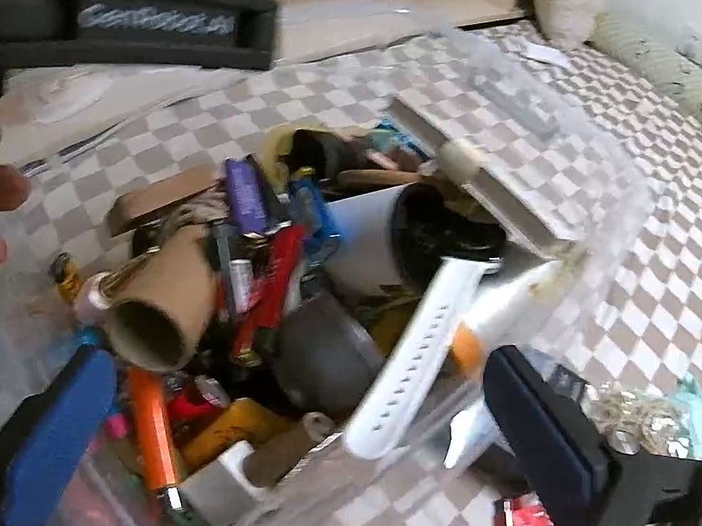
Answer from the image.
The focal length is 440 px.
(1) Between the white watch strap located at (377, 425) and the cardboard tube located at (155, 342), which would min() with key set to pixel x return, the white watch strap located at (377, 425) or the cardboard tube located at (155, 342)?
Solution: the cardboard tube
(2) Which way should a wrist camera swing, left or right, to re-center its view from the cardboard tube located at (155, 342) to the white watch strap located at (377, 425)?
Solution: right
